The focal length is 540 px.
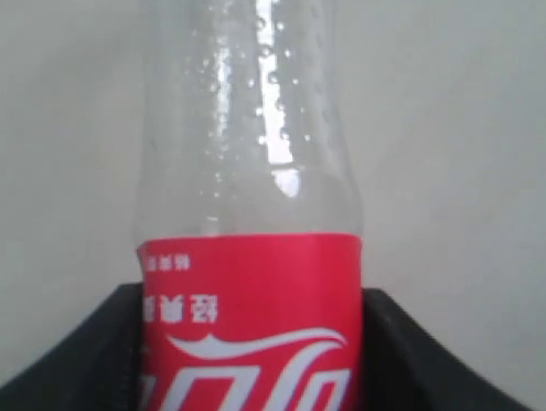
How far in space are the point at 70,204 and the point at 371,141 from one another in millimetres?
118

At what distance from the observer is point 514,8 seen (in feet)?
0.573

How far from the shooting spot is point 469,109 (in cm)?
17.6

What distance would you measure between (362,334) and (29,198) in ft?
0.532

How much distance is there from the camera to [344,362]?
9.8 cm

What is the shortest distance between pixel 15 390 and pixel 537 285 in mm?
146

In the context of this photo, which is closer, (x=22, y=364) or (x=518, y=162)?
(x=518, y=162)

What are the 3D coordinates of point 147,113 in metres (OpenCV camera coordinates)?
(-0.047, -0.035, 0.201)

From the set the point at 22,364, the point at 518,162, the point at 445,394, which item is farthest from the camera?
the point at 22,364

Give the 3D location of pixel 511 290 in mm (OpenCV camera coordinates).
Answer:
(71, 25, 168)

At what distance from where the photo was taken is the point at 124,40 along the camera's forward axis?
8.36 inches

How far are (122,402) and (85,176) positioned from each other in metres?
0.132

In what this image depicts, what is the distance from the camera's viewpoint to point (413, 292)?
6.90 inches

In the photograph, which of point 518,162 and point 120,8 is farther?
point 120,8

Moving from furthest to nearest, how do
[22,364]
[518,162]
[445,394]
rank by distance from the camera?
[22,364] → [518,162] → [445,394]

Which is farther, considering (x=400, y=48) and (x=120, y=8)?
(x=120, y=8)

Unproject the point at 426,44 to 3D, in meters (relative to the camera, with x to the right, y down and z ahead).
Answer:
(0.051, -0.053, 0.181)

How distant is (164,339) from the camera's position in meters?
0.095

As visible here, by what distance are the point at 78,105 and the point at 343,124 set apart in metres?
0.107

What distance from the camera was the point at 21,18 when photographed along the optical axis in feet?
0.744

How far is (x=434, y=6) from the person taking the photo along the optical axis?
181 mm

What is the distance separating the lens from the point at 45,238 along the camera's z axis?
0.213 m

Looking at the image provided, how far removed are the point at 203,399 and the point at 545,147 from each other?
5.19 inches
